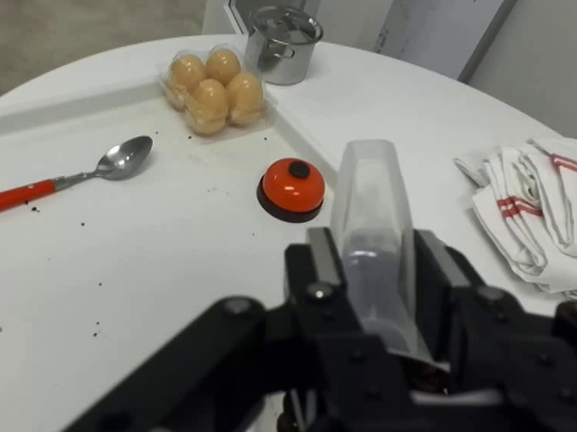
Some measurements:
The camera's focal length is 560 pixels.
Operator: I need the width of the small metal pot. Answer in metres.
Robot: 0.085 m
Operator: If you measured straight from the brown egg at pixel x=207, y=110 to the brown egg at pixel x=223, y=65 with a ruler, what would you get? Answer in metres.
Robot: 0.058 m
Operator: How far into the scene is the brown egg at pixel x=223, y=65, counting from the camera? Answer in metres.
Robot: 0.616 m
